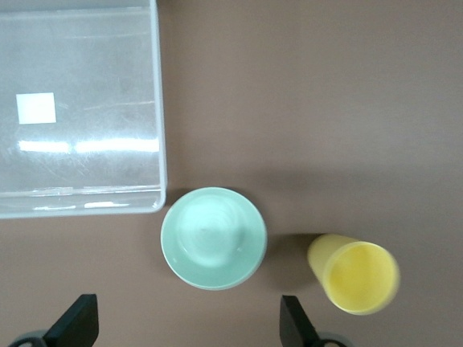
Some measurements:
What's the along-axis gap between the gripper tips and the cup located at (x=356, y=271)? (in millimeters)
205 mm ahead.
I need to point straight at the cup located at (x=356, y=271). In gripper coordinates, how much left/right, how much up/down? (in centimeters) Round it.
The gripper should go 19 cm to the right and 5 cm down.
